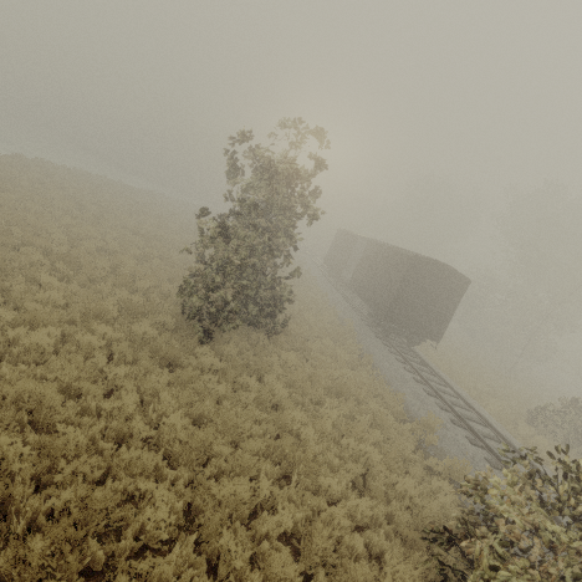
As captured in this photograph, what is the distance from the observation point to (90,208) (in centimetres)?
2274

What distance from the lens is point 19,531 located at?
4659mm

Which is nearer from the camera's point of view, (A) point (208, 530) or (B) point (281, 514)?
(A) point (208, 530)

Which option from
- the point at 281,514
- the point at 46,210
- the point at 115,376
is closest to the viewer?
the point at 281,514

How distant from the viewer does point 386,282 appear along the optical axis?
21.9 m

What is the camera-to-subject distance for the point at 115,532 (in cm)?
551

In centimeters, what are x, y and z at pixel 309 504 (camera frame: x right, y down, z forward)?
(32, 383, 752)

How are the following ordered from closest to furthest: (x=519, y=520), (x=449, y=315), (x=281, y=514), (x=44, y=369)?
(x=519, y=520) < (x=281, y=514) < (x=44, y=369) < (x=449, y=315)

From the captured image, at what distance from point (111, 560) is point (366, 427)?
24.7 ft

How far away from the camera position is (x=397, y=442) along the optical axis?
1077 cm

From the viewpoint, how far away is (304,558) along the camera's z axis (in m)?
6.30

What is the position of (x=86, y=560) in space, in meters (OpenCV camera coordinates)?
(-2.36, 3.08, 4.79)

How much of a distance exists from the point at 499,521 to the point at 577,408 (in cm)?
1584

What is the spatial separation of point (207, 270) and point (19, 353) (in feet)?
17.3

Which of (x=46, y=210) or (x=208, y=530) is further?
(x=46, y=210)

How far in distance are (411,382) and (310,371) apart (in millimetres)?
4935

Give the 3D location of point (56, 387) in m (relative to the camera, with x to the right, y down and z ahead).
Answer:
(-4.18, 1.70, 7.20)

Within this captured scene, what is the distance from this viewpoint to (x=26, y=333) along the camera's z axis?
8.05 m

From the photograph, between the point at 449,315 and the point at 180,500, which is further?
the point at 449,315

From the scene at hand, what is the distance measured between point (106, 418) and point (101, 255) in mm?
9208

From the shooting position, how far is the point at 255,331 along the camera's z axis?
1423 cm

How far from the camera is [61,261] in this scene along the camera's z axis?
12.2m
